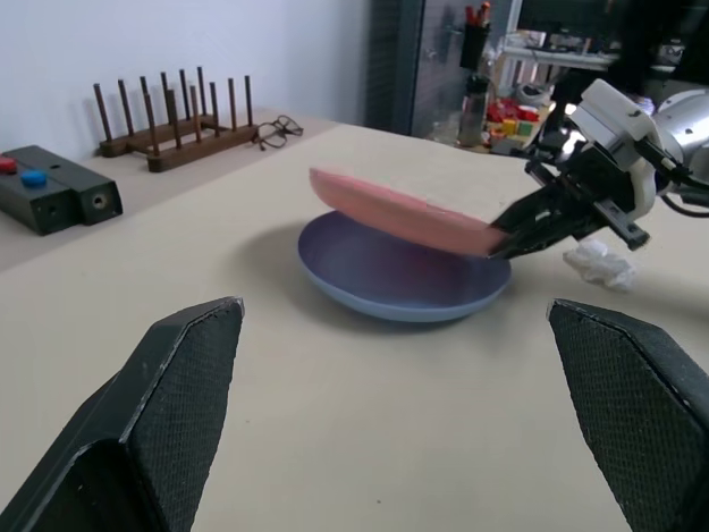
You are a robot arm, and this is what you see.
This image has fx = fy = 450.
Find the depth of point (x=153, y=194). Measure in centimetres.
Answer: Roughly 52.4cm.
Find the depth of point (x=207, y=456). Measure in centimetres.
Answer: Roughly 7.7cm.
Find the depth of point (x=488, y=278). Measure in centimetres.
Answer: Roughly 36.9cm.
